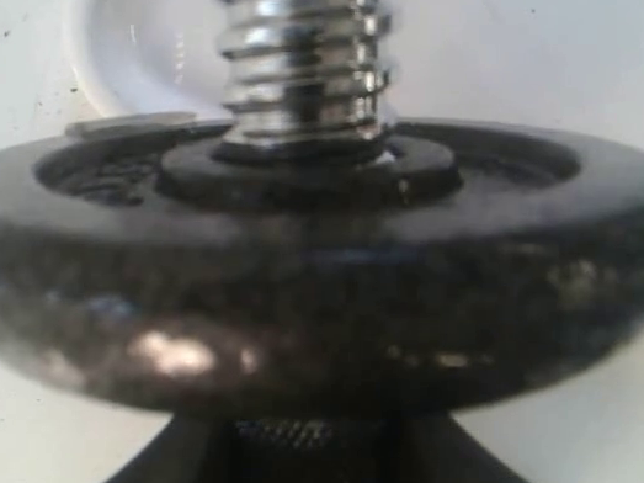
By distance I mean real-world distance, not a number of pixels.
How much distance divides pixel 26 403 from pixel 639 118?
189 millimetres

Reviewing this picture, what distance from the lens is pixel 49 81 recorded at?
152 millimetres

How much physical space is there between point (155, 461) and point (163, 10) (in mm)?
126

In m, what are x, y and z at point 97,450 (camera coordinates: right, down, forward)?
(-0.060, 0.056, 0.162)

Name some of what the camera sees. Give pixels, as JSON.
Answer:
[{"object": "worn disc", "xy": [302, 300]}]

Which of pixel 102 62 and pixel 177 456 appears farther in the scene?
pixel 102 62

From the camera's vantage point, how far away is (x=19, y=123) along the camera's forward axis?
14.9 centimetres

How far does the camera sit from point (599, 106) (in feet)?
0.596

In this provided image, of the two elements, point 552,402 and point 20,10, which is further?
point 552,402

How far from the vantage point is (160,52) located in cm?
16.2

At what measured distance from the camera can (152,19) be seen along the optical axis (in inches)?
6.37

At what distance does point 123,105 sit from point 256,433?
101 mm

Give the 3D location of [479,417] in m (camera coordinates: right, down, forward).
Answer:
(0.048, 0.054, 0.190)

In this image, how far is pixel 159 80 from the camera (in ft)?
0.529

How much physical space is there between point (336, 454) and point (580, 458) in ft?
0.464

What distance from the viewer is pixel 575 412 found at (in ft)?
0.654

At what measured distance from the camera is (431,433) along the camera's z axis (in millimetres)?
85

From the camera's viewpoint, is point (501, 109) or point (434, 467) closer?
point (434, 467)
